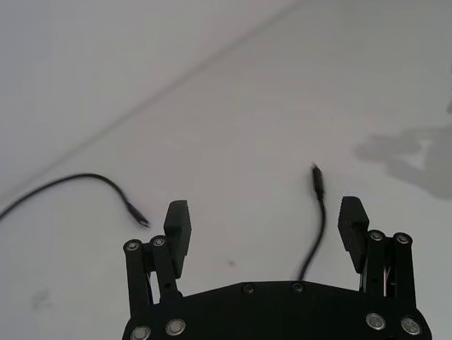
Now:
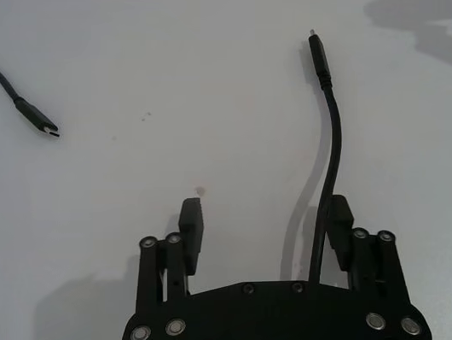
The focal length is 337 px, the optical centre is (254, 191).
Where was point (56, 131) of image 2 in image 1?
[147, 223]
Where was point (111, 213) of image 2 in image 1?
hidden
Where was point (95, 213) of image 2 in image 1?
hidden
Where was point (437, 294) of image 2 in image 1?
out of view
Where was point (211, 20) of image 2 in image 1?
[250, 158]
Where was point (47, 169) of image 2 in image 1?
hidden
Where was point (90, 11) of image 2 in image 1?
[177, 154]
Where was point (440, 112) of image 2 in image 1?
[401, 215]
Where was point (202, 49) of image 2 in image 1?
[243, 176]
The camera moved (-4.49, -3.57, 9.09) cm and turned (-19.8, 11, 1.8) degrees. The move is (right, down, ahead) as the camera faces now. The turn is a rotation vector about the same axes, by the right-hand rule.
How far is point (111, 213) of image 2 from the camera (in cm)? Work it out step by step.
In image 1: hidden, so can't triangulate
Estimated depth ≈ 19.4 cm
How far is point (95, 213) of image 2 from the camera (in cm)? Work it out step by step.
In image 1: hidden, so can't triangulate
Estimated depth ≈ 19.5 cm
